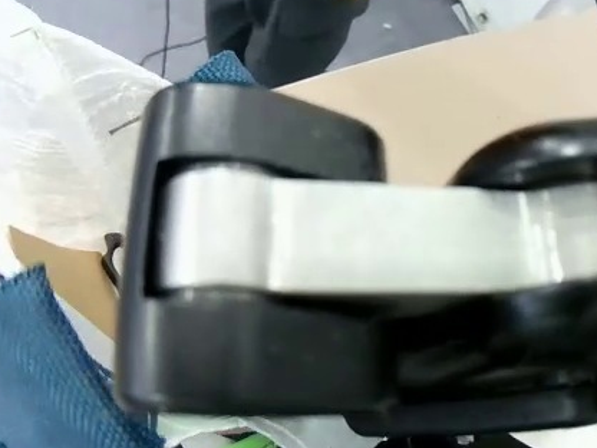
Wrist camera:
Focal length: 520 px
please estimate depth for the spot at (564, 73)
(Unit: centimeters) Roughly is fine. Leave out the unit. 47
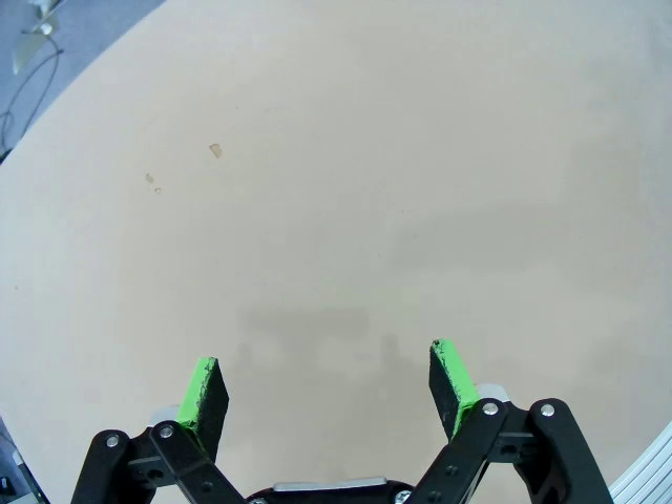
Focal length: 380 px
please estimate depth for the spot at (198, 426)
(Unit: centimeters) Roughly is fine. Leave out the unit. 10
